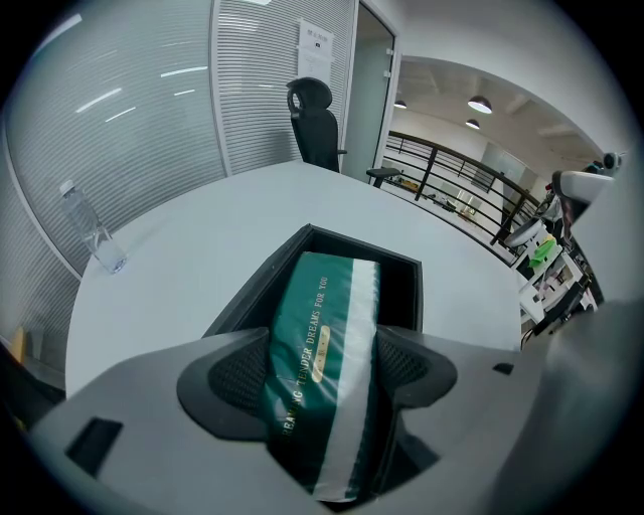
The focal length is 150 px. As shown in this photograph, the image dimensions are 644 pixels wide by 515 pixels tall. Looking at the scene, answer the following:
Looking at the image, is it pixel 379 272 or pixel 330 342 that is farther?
pixel 379 272

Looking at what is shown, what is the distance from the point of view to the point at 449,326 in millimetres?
173

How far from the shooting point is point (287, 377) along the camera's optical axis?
0.217 feet

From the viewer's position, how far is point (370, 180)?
6.996 ft

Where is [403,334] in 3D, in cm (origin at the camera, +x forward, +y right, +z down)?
(6.7, 4.2, 4.0)

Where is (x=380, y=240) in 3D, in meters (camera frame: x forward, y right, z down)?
(0.294, 0.122, -0.033)

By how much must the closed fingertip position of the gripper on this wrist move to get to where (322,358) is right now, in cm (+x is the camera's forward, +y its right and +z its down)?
(-3.8, -0.7, 0.0)

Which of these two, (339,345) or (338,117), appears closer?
(339,345)

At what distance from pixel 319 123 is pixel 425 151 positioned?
214.6cm

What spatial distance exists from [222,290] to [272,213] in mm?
205

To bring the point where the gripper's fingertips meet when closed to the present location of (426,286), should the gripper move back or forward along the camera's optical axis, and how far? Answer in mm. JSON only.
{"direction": "forward", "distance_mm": 113}

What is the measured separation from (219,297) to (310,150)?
2.925ft

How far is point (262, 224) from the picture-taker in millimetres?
306

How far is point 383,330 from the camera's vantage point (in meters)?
0.08

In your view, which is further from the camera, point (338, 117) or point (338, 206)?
point (338, 117)

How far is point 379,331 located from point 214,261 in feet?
0.88

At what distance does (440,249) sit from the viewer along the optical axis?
0.29 meters

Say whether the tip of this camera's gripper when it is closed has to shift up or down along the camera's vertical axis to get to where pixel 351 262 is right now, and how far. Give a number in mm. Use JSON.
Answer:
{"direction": "up", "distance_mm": 50}

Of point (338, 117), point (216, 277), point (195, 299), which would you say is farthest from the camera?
point (338, 117)

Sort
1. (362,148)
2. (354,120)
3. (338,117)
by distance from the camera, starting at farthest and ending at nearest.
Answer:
(362,148), (354,120), (338,117)

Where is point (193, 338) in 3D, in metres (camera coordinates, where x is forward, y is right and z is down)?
(0.147, -0.161, 0.104)

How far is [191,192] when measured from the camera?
1.391ft

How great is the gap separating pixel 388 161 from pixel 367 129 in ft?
2.23

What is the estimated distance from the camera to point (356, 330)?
0.328 feet

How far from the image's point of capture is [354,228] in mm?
316

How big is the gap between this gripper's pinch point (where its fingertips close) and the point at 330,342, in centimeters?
3.1

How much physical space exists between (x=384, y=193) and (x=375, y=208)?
13.7cm
